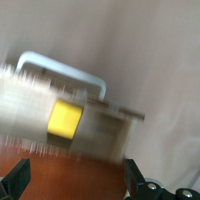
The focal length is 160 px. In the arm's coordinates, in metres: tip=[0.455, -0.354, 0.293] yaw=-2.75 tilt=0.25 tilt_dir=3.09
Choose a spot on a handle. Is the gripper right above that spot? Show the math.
Handle: at (62, 68)
Spot straight below the gripper: (65, 120)
Offset right in the picture ≈ 0.011 m
Offset up in the picture ≈ 0.097 m
Picture right, in the arm's axes = (cos(yaw), sin(yaw)) = (cos(-2.75), sin(-2.75)) = (-0.924, -0.382)
Picture up, in the arm's axes = (-sin(yaw), cos(yaw)) = (0.382, -0.924)
Move = offset right × picture right + offset up × picture up = 0.011 × (-0.924, -0.382) + 0.097 × (0.382, -0.924) = (0.027, -0.094) m
Goal = tip + move = (0.455, -0.354) + (0.027, -0.094) = (0.482, -0.448) m
Distance to move = √(0.027² + (-0.094)²) = 0.098 m
Lined up (within 0.02 m)? 0.098 ≥ 0.02, so no
